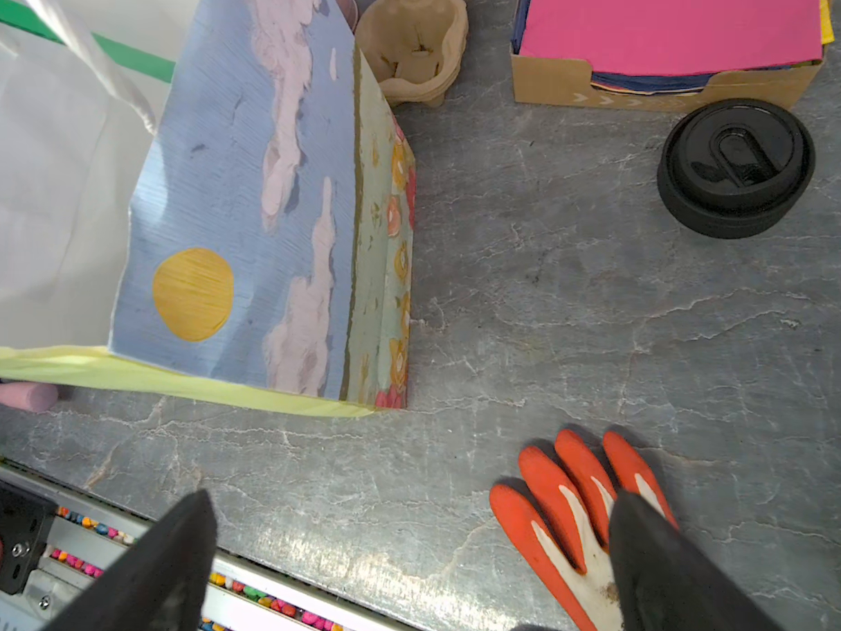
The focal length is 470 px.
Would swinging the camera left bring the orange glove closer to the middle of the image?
no
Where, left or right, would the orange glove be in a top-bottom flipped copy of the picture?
right
